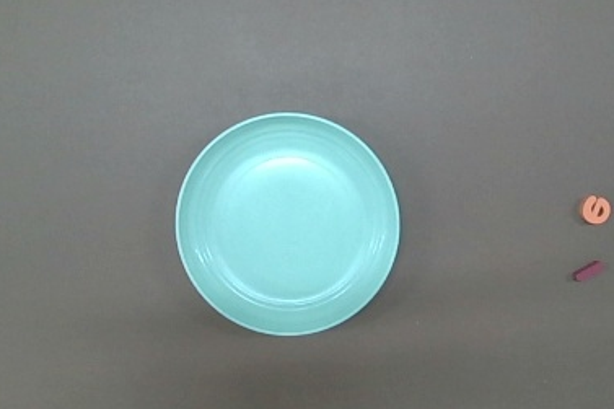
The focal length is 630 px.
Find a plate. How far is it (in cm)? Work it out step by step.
Location: (287, 202)
Edge pixels: (176, 224), (398, 224)
Apparent span = 398 - 176 = 222 px
Real span ~ 19.6 cm
Depth = focal length * real span / apparent span = 630 * 19.6 / 222 = 55.6 cm
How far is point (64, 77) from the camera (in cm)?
56.8
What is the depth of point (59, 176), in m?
0.575
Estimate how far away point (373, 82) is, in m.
0.571
